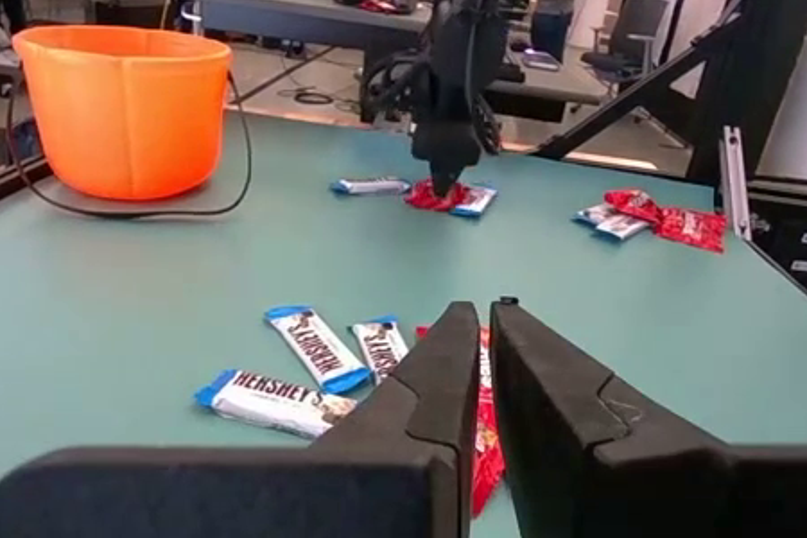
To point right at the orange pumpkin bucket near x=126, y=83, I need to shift 25.2 centimeters left and 0.5 centimeters up.
